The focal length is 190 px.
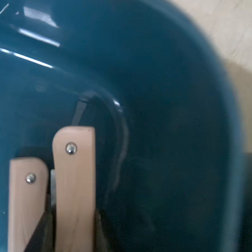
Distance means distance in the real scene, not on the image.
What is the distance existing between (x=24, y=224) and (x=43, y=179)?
2.3 cm

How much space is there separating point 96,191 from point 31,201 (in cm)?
4.0

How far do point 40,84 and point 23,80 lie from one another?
0.011 m

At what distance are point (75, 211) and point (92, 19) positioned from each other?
7.9 cm

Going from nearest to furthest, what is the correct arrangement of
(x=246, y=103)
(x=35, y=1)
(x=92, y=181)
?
(x=35, y=1), (x=92, y=181), (x=246, y=103)

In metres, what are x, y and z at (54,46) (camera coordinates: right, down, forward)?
(-0.040, -0.042, 0.096)

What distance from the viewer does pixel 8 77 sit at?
9.5cm

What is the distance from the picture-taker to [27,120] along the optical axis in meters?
0.102

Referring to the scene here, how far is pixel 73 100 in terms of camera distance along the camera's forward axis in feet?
0.370

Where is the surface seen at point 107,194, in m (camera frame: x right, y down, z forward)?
(-0.013, 0.039, 0.119)

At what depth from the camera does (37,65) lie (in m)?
0.103

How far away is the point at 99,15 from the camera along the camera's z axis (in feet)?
0.241

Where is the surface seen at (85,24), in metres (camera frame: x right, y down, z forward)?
(-0.018, -0.042, 0.079)

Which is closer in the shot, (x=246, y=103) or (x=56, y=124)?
(x=56, y=124)

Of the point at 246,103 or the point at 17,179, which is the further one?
the point at 246,103

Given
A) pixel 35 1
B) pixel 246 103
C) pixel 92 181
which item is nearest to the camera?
pixel 35 1

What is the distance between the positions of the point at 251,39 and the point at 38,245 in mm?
220

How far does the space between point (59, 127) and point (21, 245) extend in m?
0.063

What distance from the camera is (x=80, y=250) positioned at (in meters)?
0.084

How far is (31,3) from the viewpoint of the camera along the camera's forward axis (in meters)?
0.070

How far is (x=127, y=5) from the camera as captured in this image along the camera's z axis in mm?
68

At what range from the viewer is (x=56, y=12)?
74mm

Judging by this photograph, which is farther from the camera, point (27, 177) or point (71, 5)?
point (27, 177)
